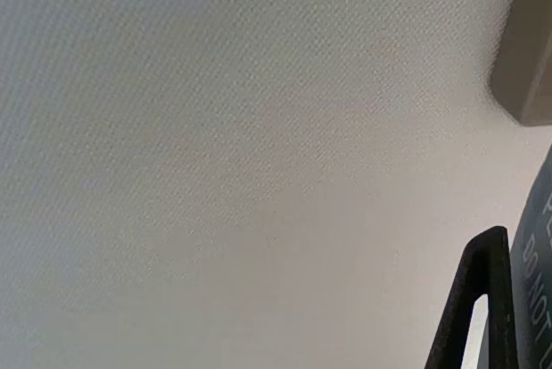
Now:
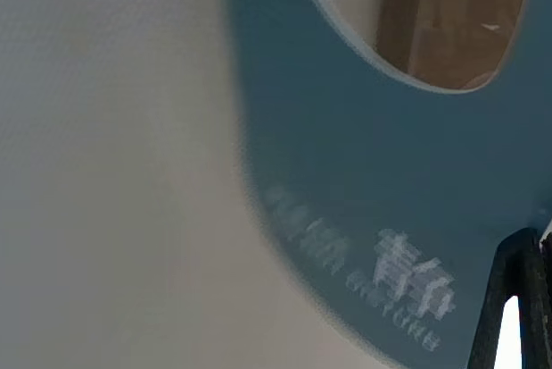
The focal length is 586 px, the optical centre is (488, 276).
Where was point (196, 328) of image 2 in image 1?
[286, 251]
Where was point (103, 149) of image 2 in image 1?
[210, 18]
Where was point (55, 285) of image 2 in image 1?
[142, 192]
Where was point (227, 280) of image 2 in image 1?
[326, 197]
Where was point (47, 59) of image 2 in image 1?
out of view
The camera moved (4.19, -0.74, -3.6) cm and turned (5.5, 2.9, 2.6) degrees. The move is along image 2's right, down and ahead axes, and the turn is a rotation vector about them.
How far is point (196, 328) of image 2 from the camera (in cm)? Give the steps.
Same point in image 1: (286, 251)
Lens distortion: small
Without the rotation = (286, 251) rotated by (-5.5, -2.9, -2.6) degrees = (252, 317)
Disparity in x = 252 - 196 = 56 px
Pixels from centre = 252 - 488 = -236 px
Depth = (focal length * move right - pixels from centre * move ahead) / disparity = (586 * 4.19 - (-236) * (-3.6)) / 56 = (2455.34 - 849.6) / 56 = 1605.74 / 56 = 28.7 cm
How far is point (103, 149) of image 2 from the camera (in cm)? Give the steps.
Same point in image 1: (210, 18)
Lens distortion: small
Without the rotation = (210, 18) rotated by (-5.5, -2.9, -2.6) degrees = (173, 90)
Disparity in x = 173 - 103 = 70 px
Pixels from centre = 173 - 488 = -315 px
Depth = (focal length * move right - pixels from centre * move ahead) / disparity = (586 * 4.19 - (-315) * (-3.6)) / 70 = (2455.34 - 1134) / 70 = 1321.34 / 70 = 18.9 cm
